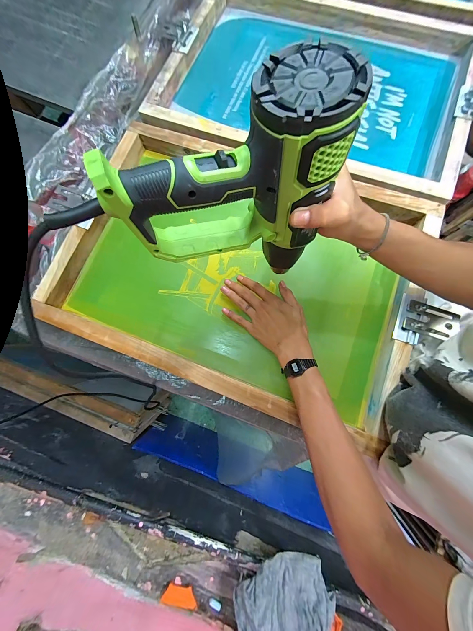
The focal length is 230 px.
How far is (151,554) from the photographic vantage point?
51.0cm

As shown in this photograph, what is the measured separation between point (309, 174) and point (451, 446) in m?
0.272

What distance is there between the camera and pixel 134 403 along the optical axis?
842 millimetres

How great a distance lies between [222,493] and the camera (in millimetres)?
717

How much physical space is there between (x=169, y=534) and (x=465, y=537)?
1.693ft

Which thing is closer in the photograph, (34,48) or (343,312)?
(343,312)

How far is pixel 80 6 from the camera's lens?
60.8cm

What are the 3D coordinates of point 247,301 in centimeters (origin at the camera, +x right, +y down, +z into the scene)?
(1.9, -2.4, 42.1)

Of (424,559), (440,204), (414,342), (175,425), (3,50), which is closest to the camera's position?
(424,559)

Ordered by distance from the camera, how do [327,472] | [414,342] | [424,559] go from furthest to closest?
1. [414,342]
2. [327,472]
3. [424,559]

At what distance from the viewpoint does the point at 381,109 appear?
1.727 ft

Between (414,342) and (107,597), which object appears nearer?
(414,342)

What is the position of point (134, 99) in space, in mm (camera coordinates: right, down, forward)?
(-233, -493, 538)

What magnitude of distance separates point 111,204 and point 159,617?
0.718 metres

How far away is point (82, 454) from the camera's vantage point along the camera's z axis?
63.3 cm

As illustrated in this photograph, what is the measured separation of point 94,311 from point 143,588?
57.0cm

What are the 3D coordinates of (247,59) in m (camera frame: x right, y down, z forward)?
(0.026, -0.625, 0.574)

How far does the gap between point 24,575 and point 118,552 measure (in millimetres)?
155

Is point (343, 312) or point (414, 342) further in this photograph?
point (343, 312)

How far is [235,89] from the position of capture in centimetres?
56.3

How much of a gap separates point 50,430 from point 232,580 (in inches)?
23.84

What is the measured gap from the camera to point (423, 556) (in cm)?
21.2

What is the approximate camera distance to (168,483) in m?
0.666
